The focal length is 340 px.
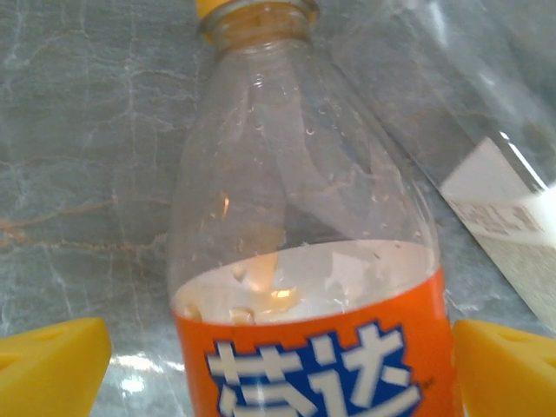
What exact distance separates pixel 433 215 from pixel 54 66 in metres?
0.150

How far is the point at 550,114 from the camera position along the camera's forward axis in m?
0.147

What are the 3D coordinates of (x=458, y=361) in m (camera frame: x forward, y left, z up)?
(0.090, -0.049, -0.041)

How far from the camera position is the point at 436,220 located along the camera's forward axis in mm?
140

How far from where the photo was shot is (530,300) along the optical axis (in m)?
0.142

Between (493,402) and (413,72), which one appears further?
(413,72)

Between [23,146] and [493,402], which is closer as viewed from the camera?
[493,402]

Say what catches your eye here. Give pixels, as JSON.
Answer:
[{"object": "orange-labelled bottle", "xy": [303, 261]}]

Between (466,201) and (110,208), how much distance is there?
129 mm

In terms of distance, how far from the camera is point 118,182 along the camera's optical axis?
11.8cm

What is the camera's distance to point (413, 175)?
0.137m

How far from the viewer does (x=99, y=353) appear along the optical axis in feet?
0.297

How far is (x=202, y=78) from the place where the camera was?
12.2 centimetres

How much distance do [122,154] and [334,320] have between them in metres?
0.092

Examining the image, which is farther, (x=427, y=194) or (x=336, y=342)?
(x=427, y=194)

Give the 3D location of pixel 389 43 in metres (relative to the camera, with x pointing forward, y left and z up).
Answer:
(0.133, -0.045, 0.065)

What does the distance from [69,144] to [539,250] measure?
0.530 feet

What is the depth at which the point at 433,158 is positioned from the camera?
5.45 inches
